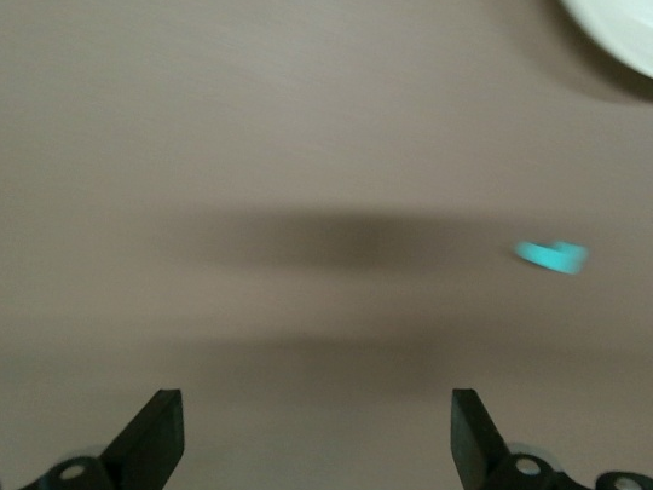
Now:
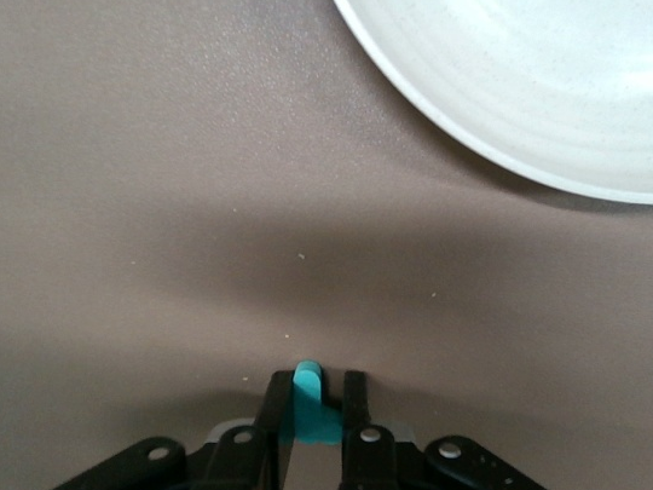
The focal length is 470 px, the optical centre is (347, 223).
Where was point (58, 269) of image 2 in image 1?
[399, 193]
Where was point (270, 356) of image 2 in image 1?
[532, 227]
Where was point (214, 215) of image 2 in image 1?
[493, 144]
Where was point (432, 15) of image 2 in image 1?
[619, 2]
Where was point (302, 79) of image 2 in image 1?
[540, 53]
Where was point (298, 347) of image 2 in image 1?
[549, 219]
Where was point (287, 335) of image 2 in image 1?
[542, 212]
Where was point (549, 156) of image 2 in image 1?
out of view
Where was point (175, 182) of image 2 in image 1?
[468, 127]
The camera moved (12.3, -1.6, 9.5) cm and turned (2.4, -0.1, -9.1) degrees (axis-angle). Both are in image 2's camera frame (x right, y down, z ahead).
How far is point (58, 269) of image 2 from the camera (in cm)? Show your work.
Same point in image 1: (399, 193)
Lens distortion: small
Corrected for the turn = (399, 193) rotated by (-2.4, 0.1, 9.1) degrees = (402, 221)
Shift in x = 402 - 58 = 344 px
Pixels from centre = 402 - 347 = 55 px
Depth = (focal length * move right - pixels from centre * move ahead) / shift = (470 * 12.3 - 55 * 9.5) / 344 = (5781 - 522.5) / 344 = 5258.5 / 344 = 15.3 cm
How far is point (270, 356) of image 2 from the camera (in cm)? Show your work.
Same point in image 1: (532, 227)
Lens distortion: small
Corrected for the turn = (532, 227) rotated by (-2.4, 0.1, 9.1) degrees = (529, 276)
Shift in x = 529 - 270 = 259 px
Pixels from centre = 529 - 347 = 182 px
Depth = (focal length * move right - pixels from centre * move ahead) / shift = (470 * 12.3 - 182 * 9.5) / 259 = (5781 - 1729) / 259 = 4052 / 259 = 15.6 cm
